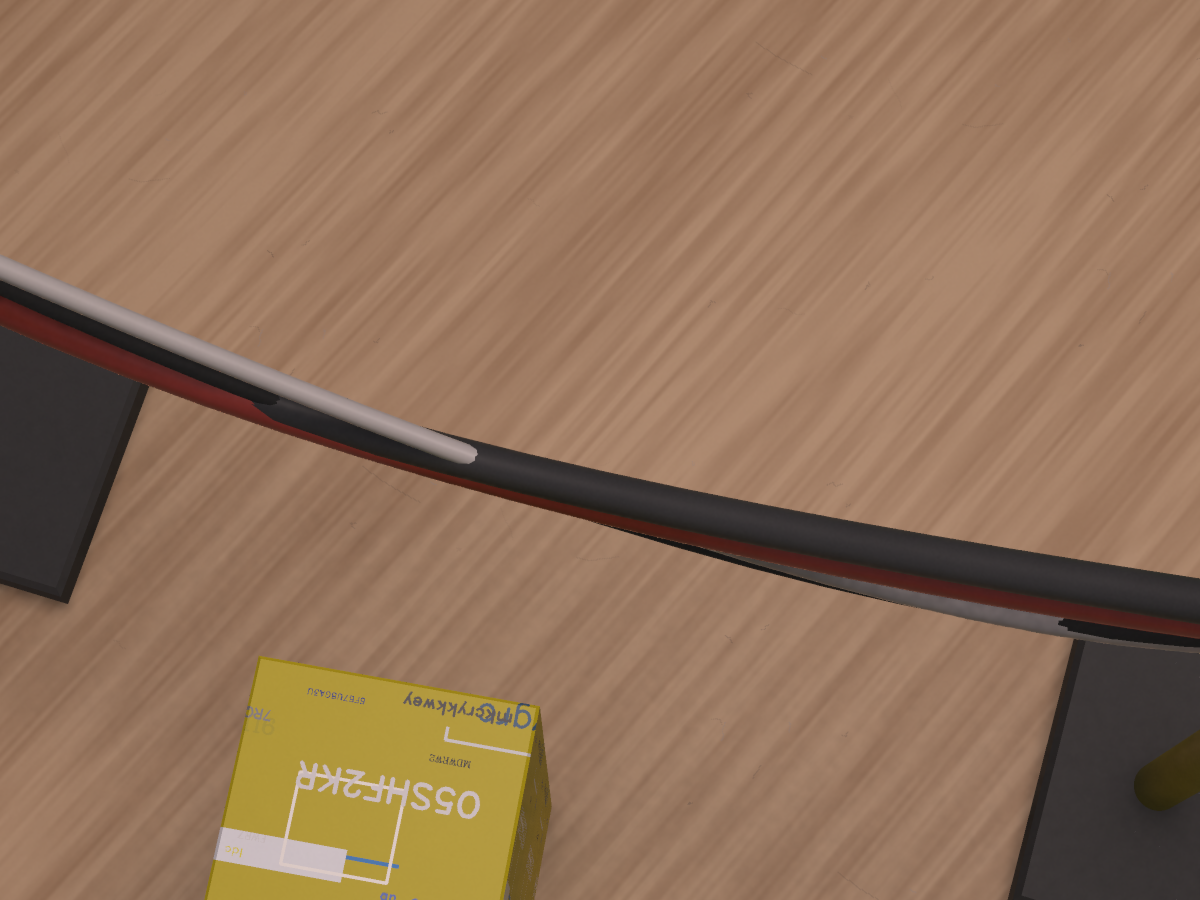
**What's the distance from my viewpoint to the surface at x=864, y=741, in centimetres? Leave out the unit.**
76.2

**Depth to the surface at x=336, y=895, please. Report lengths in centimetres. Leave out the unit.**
56.4

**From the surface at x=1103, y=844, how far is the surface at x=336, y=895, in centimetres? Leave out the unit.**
27.9

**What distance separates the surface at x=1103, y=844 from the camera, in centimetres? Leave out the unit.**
73.8

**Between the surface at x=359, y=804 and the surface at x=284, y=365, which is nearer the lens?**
surface at x=359, y=804

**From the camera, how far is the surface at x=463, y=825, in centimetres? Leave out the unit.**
56.9

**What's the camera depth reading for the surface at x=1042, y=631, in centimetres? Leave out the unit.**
59.6

